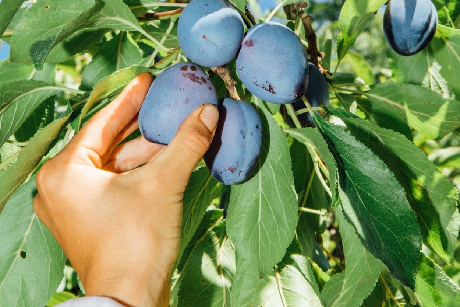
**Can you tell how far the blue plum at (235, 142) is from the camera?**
15.0 in

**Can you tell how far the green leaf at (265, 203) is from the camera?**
16.3 in

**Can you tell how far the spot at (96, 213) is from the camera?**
15.1 in

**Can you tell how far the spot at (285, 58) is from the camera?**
14.5 in

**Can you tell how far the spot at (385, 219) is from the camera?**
15.0 in

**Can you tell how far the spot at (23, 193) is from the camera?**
18.4 in

